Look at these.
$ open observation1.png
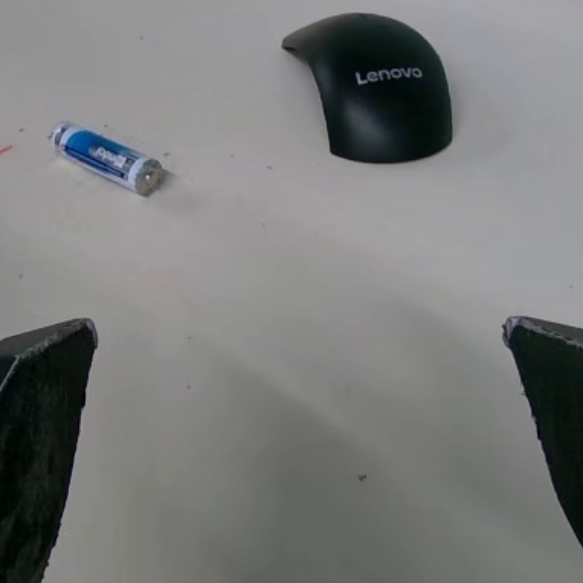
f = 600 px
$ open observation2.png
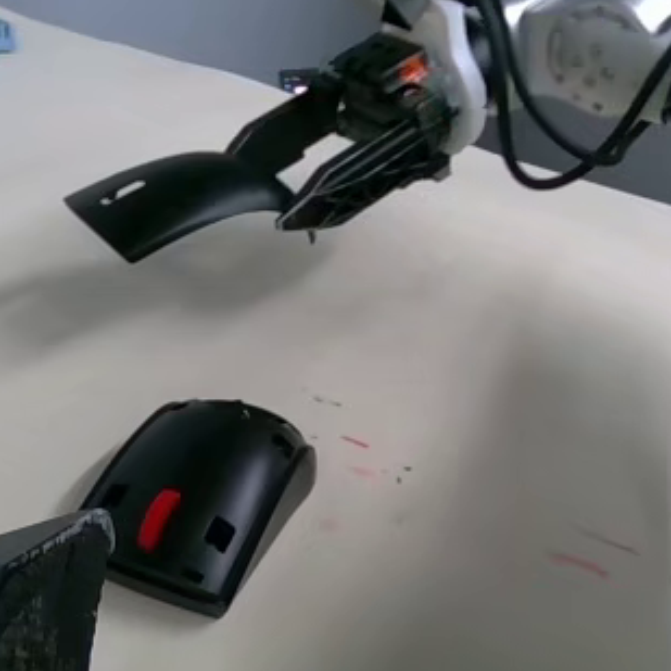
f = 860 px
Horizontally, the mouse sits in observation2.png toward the left.
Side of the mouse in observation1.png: right.
